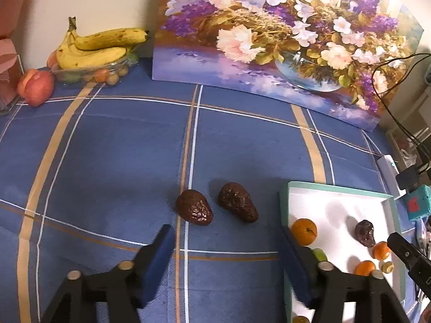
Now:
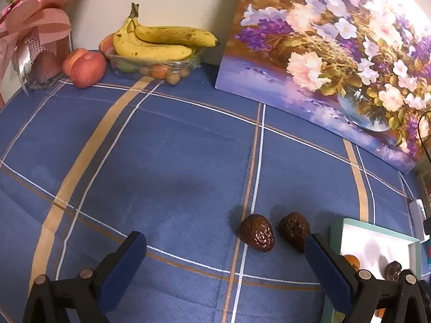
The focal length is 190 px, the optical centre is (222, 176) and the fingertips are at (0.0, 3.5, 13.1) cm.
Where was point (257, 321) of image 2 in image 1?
[211, 296]
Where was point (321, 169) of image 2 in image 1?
[263, 136]
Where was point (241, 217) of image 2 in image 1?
[178, 195]
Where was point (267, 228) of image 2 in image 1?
[199, 201]
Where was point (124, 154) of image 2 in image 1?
[74, 158]
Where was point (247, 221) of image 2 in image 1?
[180, 197]
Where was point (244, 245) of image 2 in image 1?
[185, 221]
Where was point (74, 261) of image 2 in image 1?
[48, 261]
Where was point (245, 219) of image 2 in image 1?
[179, 196]
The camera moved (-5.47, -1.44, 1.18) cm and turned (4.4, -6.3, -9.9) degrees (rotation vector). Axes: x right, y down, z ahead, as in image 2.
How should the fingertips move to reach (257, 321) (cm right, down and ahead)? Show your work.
Same point in image 1: (211, 296)
Lens distortion: too large to triangulate
Depth by eye ≈ 16.2 cm
Right of the camera ≈ 3.8 cm
Down from the camera ≈ 15.9 cm
From the fingertips = (right, down, depth) − fingertips = (3.8, 15.9, 16.2) − (0.0, 3.5, 13.1) = (3.8, 12.4, 3.1) cm
If I closed now, would that point be between the fingertips? no
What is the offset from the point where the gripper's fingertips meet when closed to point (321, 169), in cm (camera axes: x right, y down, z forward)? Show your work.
Same point in image 1: (263, 136)
Lens distortion: too large to triangulate
Depth by eye ≈ 28.6 cm
Right of the camera ≈ 16.3 cm
Down from the camera ≈ -1.3 cm
From the fingertips = (right, down, depth) − fingertips = (16.3, -1.3, 28.6) − (0.0, 3.5, 13.1) = (16.3, -4.8, 15.5) cm
If I closed now, would that point be between the fingertips? no
